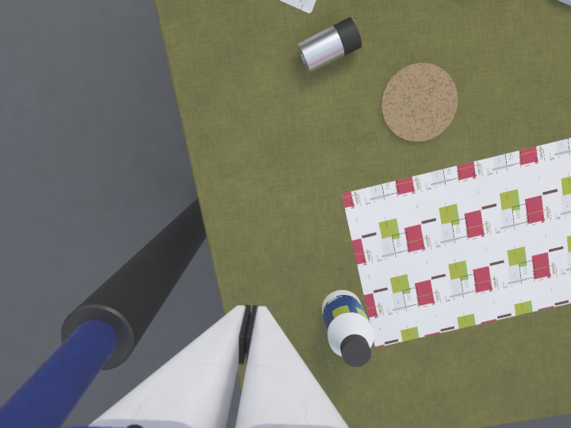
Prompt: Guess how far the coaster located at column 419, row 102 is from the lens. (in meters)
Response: 0.461

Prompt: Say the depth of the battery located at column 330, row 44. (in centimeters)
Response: 41.9

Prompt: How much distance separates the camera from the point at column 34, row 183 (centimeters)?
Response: 130.7

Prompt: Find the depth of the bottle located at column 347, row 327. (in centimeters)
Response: 43.3

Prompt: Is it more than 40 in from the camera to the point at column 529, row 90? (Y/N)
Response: N

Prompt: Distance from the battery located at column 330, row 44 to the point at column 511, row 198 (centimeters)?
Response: 28.3

